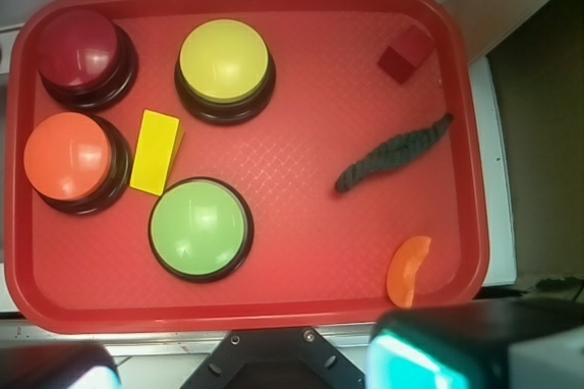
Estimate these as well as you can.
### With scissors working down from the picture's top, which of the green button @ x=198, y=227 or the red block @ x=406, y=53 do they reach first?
the red block

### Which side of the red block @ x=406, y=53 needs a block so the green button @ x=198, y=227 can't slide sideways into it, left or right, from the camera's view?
left

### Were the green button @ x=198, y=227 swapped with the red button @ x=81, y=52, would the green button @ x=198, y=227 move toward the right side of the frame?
no

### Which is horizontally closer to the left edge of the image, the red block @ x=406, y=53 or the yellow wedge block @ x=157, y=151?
the yellow wedge block

